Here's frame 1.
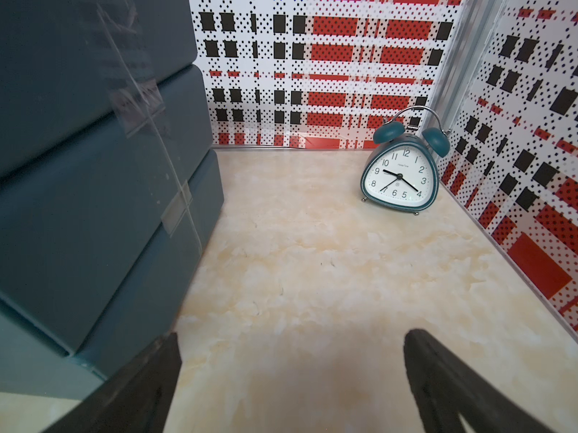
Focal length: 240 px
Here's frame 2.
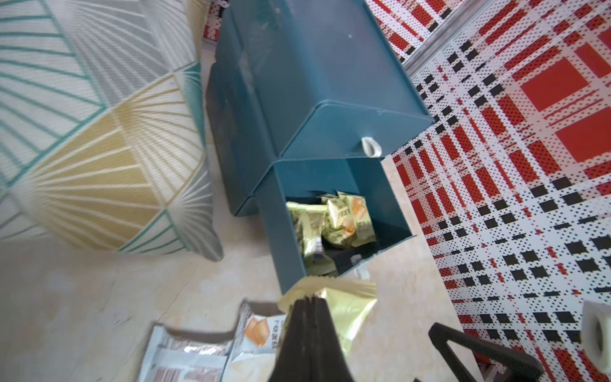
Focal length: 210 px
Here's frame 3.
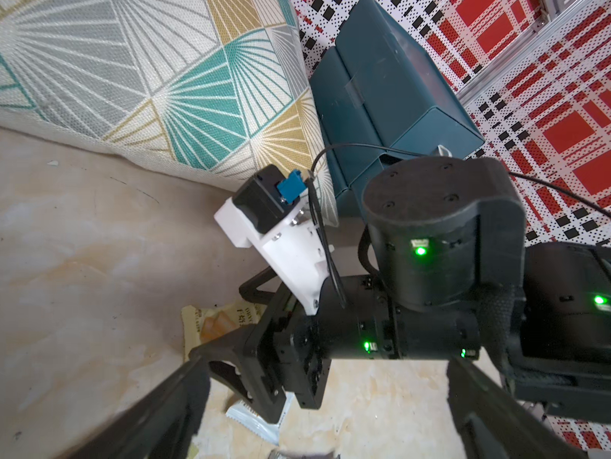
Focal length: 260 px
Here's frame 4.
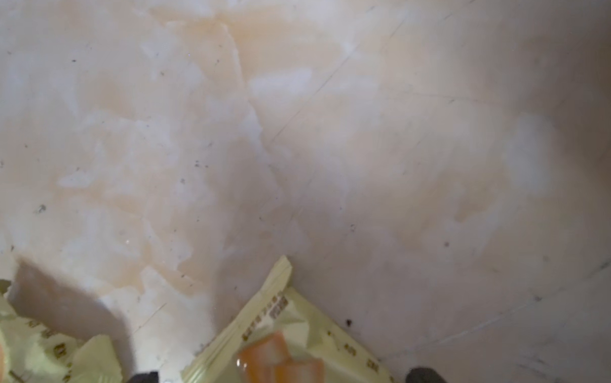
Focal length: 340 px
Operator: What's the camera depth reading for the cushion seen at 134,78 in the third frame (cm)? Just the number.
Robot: 20.2
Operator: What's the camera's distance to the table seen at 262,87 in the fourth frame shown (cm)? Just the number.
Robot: 13.5
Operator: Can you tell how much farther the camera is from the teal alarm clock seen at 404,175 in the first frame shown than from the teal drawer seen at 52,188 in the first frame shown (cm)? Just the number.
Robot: 19.2
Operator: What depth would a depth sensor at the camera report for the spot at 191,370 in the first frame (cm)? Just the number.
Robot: 18.1
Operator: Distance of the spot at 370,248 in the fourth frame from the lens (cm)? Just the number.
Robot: 12.1
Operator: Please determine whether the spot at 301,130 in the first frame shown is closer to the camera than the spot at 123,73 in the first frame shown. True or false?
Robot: False.
